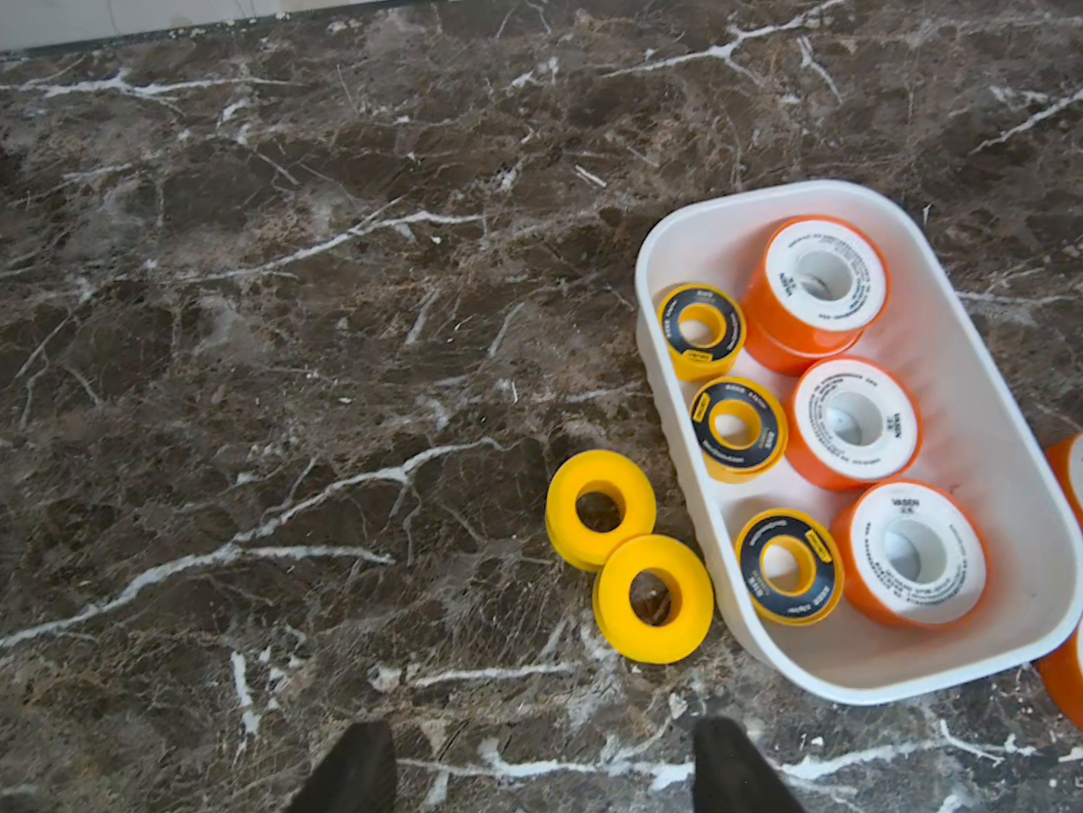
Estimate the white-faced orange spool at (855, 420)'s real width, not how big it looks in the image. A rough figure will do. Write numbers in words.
Seven centimetres
